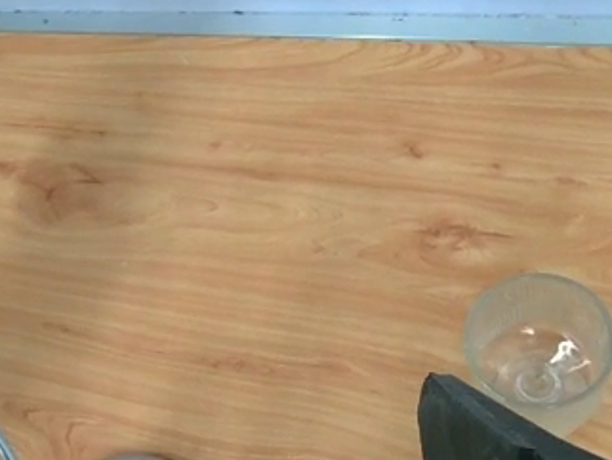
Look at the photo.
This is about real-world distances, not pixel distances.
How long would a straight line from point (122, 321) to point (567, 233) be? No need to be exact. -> 31 cm
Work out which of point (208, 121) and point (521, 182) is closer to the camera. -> Point (521, 182)
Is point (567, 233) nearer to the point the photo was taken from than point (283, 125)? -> Yes
